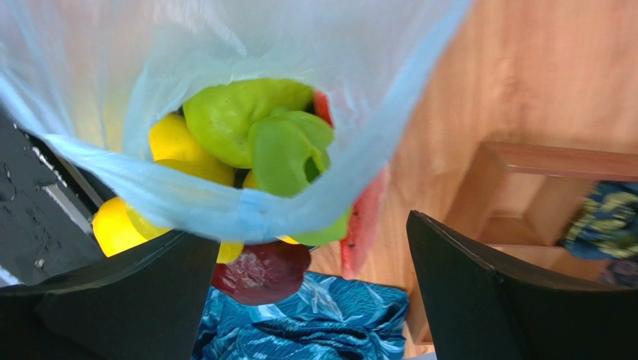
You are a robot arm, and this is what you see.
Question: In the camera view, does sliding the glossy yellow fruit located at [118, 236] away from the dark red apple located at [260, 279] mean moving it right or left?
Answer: left

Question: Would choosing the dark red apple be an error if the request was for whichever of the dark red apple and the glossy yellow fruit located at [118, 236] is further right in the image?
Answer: no

